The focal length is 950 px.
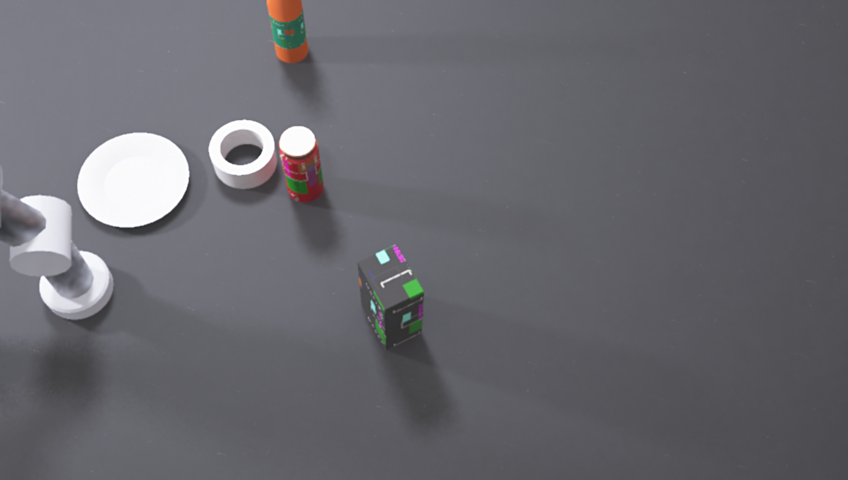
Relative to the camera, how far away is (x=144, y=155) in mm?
1652

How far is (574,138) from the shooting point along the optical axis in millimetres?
1694

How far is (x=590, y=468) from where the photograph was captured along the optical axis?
4.662ft

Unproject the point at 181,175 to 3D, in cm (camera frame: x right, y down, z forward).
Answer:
(-41.7, -11.1, 162.5)

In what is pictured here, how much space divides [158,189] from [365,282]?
45.5 centimetres

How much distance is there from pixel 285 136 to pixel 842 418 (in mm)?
976

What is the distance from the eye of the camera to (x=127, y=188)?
1.622 meters

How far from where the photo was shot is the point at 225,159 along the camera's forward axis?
1658 millimetres

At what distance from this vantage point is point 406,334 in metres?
1.486

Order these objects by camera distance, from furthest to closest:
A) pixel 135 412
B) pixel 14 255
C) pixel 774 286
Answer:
pixel 774 286
pixel 135 412
pixel 14 255

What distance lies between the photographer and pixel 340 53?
5.809 ft

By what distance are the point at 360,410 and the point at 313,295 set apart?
0.688ft

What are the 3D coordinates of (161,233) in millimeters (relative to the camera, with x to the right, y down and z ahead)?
(-441, -11, 1588)

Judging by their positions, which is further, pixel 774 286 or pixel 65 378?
pixel 774 286

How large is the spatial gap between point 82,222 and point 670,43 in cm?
111.9

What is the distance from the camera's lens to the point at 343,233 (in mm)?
1596

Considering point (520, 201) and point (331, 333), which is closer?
point (331, 333)
